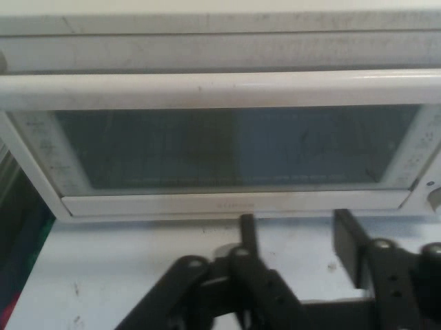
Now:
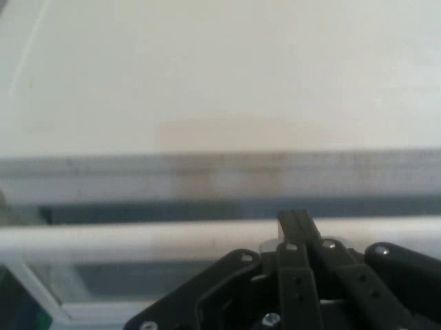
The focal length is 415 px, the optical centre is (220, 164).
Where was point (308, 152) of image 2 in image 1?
[290, 13]
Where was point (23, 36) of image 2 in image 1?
out of view
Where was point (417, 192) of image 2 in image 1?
[393, 61]
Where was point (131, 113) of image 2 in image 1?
out of view
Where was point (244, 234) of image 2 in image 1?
[228, 83]
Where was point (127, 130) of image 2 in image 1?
out of view
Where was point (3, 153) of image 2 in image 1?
[4, 13]
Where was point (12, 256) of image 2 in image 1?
[15, 102]
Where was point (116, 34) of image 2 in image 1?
out of view
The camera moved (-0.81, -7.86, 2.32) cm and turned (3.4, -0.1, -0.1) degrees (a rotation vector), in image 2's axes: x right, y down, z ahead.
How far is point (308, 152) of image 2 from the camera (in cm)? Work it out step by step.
In image 1: (290, 13)
Lens distortion: small
Without the rotation = (290, 13) rotated by (-3.4, 0.1, 0.1) degrees = (290, 40)
Disparity in y = 40 − 152 = -112 px
Pixels from centre = 40 − 164 = -124 px
Depth = (focal length × move down − pixels from centre × move ahead) / disparity = (415 × (-7.86) − (-124) × 2.32) / (-112) = (-3261.9 − (-287.68)) / (-112) = -2974.22 / (-112) = 26.6 cm
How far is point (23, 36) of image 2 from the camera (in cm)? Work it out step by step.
In image 1: out of view, so can't triangulate
Depth ≈ 34.8 cm
